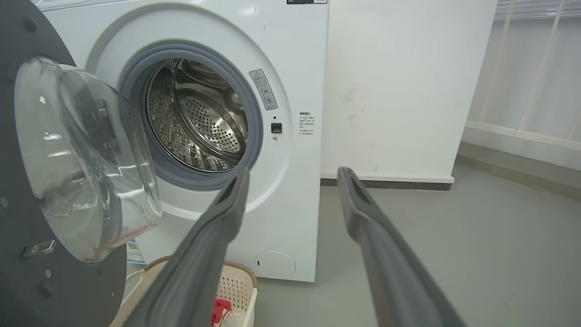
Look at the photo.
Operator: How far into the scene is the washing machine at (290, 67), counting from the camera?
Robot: The washing machine at (290, 67) appears at a camera distance of 41.3 centimeters.
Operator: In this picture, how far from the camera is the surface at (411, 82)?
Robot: The surface at (411, 82) sits 94.2 centimeters from the camera.
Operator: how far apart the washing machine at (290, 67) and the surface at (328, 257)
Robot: The straight-line distance between the washing machine at (290, 67) and the surface at (328, 257) is 63.1 centimeters.
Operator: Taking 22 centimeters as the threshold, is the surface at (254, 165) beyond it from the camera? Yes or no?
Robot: Yes
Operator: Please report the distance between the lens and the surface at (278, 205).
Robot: The distance from the camera to the surface at (278, 205) is 54.6 centimeters.
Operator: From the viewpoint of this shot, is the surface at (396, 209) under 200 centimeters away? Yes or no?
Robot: Yes
